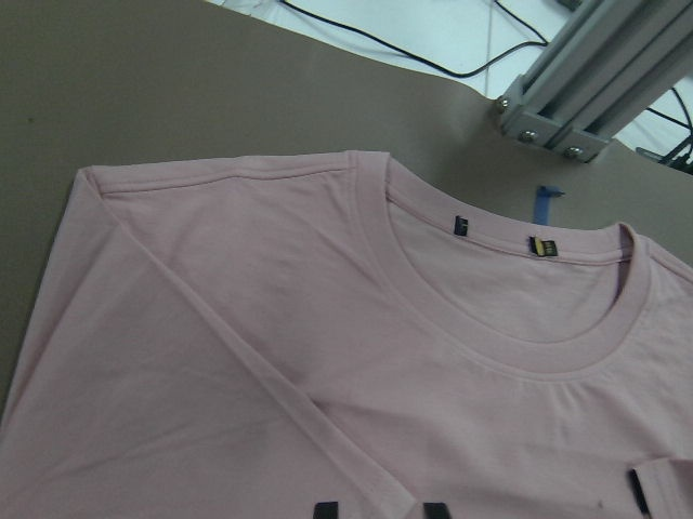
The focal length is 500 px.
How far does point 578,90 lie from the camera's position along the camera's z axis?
280 mm

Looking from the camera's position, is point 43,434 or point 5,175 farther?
point 5,175

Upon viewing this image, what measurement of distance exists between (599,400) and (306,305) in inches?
6.35

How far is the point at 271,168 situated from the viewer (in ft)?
0.88

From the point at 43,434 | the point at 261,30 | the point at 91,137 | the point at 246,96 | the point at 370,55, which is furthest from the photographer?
the point at 370,55

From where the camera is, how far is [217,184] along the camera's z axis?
0.26 metres

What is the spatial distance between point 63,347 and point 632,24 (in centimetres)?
29.8

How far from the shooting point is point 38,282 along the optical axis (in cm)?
21.4

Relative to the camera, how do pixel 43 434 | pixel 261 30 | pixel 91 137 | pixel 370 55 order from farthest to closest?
pixel 370 55, pixel 261 30, pixel 91 137, pixel 43 434

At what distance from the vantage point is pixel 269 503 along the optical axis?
203 millimetres

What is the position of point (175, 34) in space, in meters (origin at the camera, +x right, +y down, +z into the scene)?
(-0.098, -0.131, 0.288)

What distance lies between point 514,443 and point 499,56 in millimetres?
417

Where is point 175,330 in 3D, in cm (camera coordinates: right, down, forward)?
(-7.5, 3.0, 22.1)

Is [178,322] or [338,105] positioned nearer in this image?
[178,322]

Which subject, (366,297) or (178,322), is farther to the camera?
(366,297)

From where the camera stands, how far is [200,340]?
0.728 feet

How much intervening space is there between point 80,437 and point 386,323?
0.14 meters

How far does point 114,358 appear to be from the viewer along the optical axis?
0.687 feet

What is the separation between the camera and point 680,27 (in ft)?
0.78

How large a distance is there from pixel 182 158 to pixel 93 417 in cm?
12.9

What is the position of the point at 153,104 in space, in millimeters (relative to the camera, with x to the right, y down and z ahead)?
(-102, -83, 265)

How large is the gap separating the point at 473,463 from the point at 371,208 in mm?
137

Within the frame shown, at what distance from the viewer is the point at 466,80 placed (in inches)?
19.46
